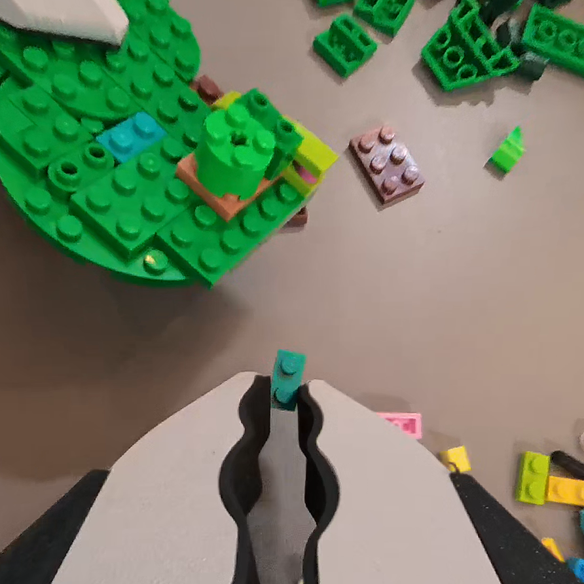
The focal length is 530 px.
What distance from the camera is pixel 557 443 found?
0.170 meters

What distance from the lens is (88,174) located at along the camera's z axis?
0.121m

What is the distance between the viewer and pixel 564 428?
172 millimetres

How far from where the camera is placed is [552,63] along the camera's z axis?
224 millimetres

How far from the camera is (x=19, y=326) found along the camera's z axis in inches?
6.27

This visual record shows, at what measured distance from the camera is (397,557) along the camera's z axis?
71 mm

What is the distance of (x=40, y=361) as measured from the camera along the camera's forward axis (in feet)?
0.512

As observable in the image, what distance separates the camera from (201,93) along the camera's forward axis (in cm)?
14.9

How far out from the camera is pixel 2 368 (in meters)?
0.154
